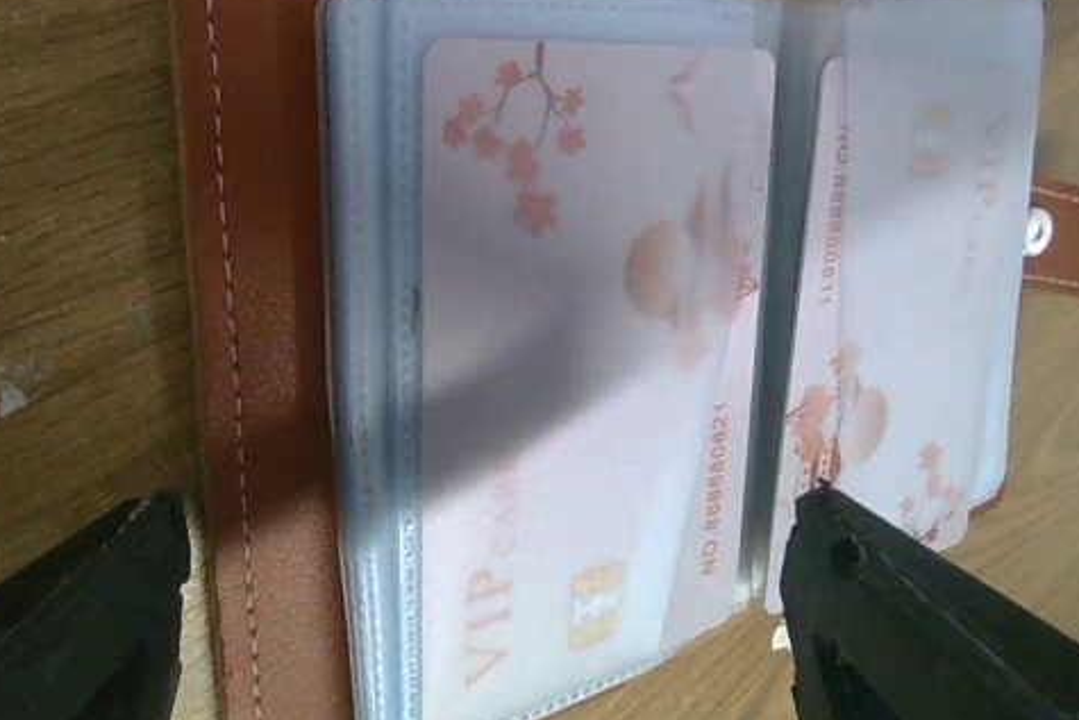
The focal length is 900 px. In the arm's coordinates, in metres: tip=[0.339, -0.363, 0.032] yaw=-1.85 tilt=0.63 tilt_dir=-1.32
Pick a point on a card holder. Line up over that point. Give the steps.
Card holder: pixel (550, 162)
Going straight down, the gripper lands at: (438, 516)
Offset right in the picture: about 0.015 m
Offset up in the picture: about 0.041 m
Picture right, in the arm's axes = (cos(yaw), sin(yaw)) = (cos(-1.85), sin(-1.85)) = (-0.276, -0.961)
Picture up, in the arm's axes = (-sin(yaw), cos(yaw)) = (0.961, -0.276)
Move = offset right * picture right + offset up * picture up = 0.015 * (-0.276, -0.961) + 0.041 * (0.961, -0.276) = (0.035, -0.026) m
New position = tip + move = (0.339, -0.363) + (0.035, -0.026) = (0.374, -0.389) m
Distance to move = sqrt(0.035^2 + (-0.026)^2) = 0.044 m
Lined up already (within 0.02 m)? 0.044 >= 0.02, so no
